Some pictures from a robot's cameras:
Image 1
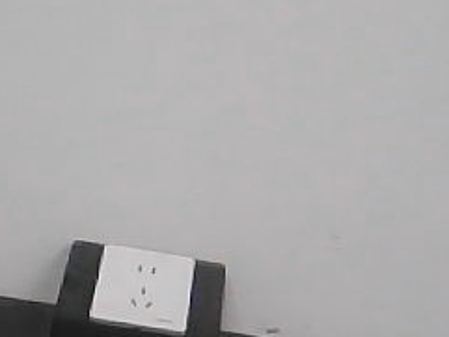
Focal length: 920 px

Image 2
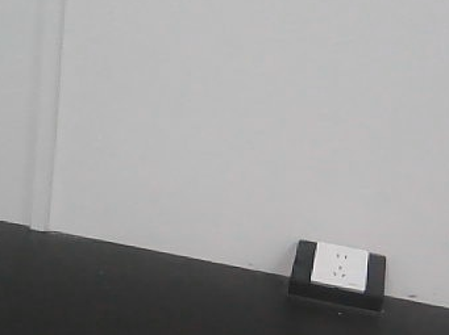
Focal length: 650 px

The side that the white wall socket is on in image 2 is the right.
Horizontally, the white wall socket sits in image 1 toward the left.
